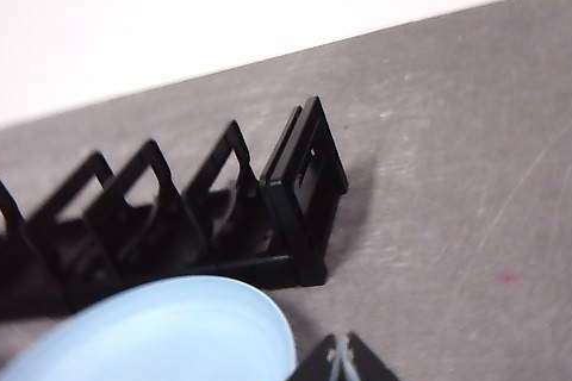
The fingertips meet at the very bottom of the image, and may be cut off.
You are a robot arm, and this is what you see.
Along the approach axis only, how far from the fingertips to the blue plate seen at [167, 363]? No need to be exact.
~7 inches.
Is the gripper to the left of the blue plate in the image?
No.
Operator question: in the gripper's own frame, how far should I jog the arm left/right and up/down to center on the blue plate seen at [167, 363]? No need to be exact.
4 inches left, 5 inches down.
